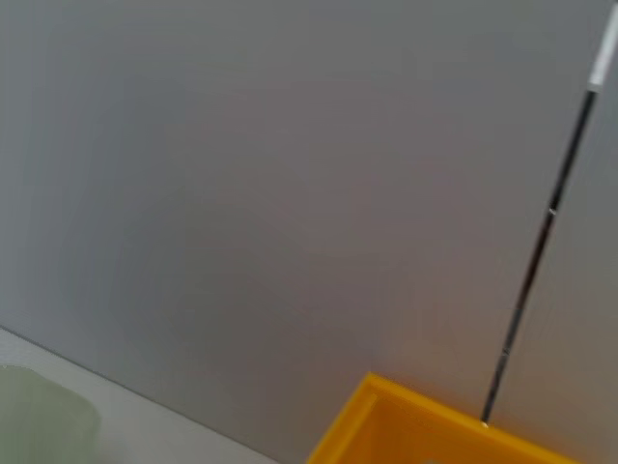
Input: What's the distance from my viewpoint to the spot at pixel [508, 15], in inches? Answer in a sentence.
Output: The camera is separated from the spot at pixel [508, 15] by 10.8 inches.
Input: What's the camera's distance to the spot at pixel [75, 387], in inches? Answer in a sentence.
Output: The camera sees the spot at pixel [75, 387] at a depth of 18.8 inches.
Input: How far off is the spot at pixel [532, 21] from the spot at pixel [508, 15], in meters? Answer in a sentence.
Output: The 3D distance between the spot at pixel [508, 15] and the spot at pixel [532, 21] comes to 0.011 meters.
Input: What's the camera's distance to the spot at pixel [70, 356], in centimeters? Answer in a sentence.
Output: From the lens, the spot at pixel [70, 356] is about 49.8 centimeters away.
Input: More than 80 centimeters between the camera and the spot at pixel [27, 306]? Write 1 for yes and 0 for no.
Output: 0
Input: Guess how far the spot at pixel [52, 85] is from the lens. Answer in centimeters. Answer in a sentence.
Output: The spot at pixel [52, 85] has a depth from the camera of 38.6 centimeters.
